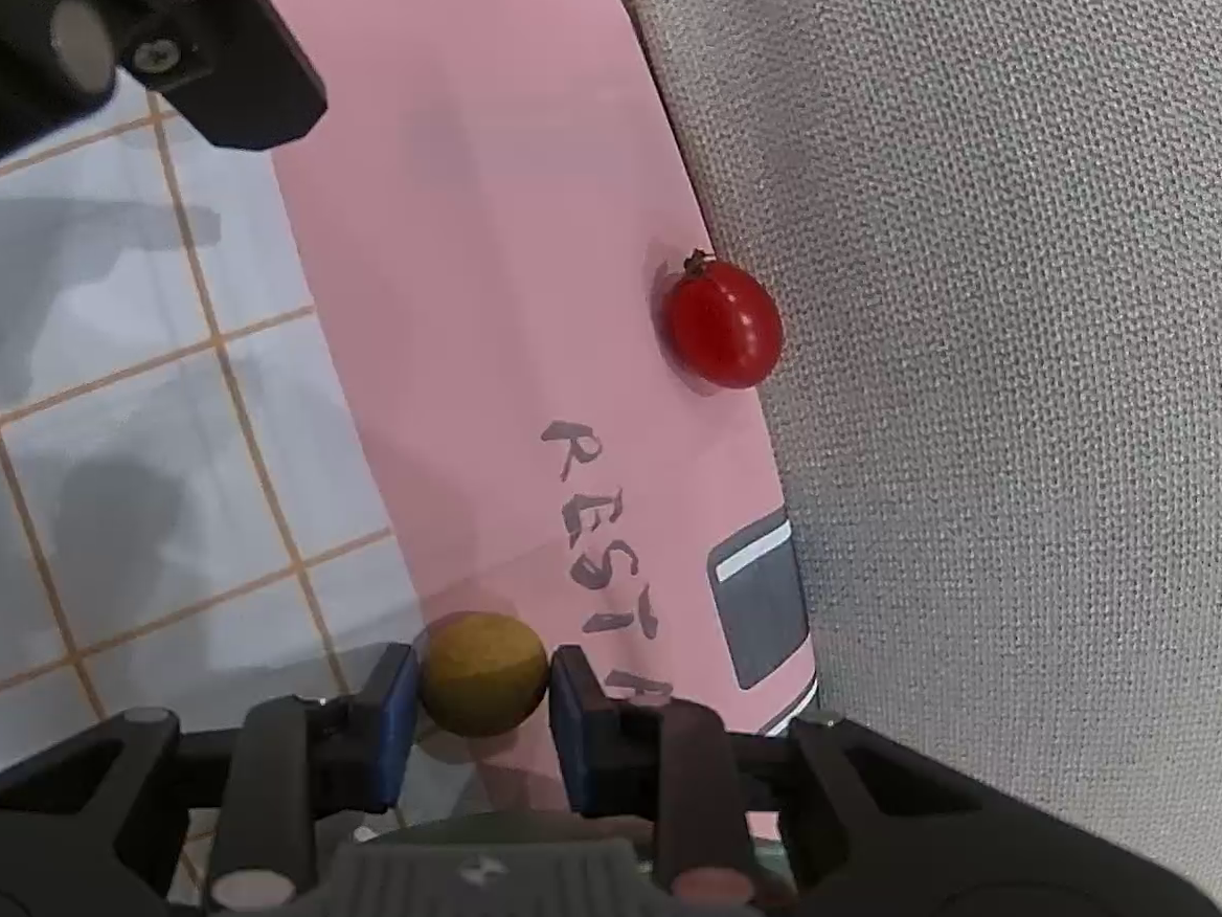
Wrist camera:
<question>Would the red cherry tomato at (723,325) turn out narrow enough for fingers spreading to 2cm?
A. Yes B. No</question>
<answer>B.</answer>
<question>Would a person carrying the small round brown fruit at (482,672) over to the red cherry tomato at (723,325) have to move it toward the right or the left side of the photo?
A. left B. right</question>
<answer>B.</answer>
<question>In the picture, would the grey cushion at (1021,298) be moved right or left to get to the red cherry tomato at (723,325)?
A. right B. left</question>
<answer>B.</answer>
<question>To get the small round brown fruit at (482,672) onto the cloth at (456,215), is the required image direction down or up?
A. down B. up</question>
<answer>B.</answer>
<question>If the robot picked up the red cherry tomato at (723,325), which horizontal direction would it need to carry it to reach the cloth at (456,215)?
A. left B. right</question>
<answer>A.</answer>
